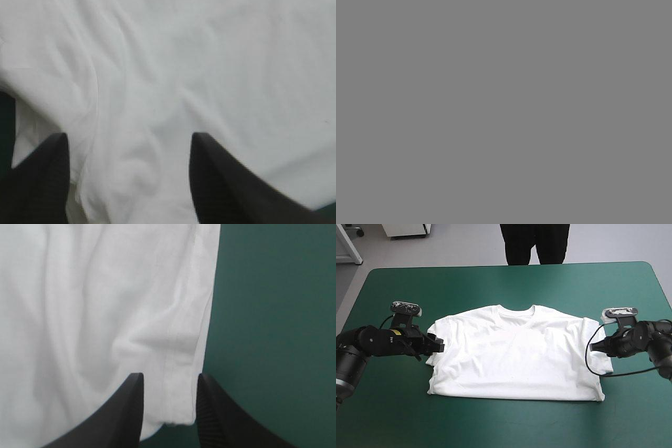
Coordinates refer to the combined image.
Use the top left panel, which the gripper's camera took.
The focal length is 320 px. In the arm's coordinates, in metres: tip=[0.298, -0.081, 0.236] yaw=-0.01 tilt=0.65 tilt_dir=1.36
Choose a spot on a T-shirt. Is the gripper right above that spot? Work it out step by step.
T-shirt: at (184, 48)
Spot straight below the gripper: (107, 159)
Error right in the image: about 0.075 m
Error up in the image: about 0.099 m
Image right, in the arm's axes = (cos(yaw), sin(yaw)) = (cos(-0.01), sin(-0.01)) = (1.000, -0.010)
Image up, in the arm's axes = (-sin(yaw), cos(yaw)) = (0.010, 1.000)
Move = error right * image right + error up * image up = 0.075 * (1.000, -0.010) + 0.099 * (0.010, 1.000) = (0.076, 0.098) m
Target = tip + move = (0.298, -0.081) + (0.076, 0.098) = (0.374, 0.017) m
Length of the move = sqrt(0.076^2 + 0.098^2) = 0.124 m
Lined up (within 0.02 m)? 0.124 >= 0.02, so no
